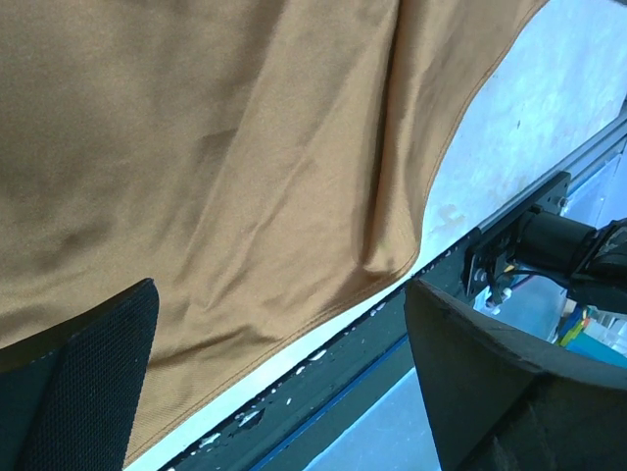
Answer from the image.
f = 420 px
what's the real distance the spot at column 530, row 302 to the spot at column 558, row 231
[mm] No need to be exact. -> 241
what's the real distance the spot at column 522, row 179 to the spot at column 515, row 395
[mm] No need to be exact. -> 406
what's the real distance the spot at column 568, row 272 to the spot at column 280, row 272
[mm] No need to be exact. -> 314
Tell me how far into the scene the spot at column 568, row 272 sits, measured from the camera. [mm] No need to be exact. -> 418
Is the separation between the spot at column 376, row 154 and the camera under 100 millimetres? True or false? -> False.
How far is the spot at column 530, row 302 from where the picture was taken in mm? No need to be exact. -> 637
Tell me which of the spot at column 558, row 231 and the spot at column 515, row 395 is more distant from the lens. -> spot at column 558, row 231
distance camera the spot at column 280, row 272
[mm] No need to be exact. -> 244
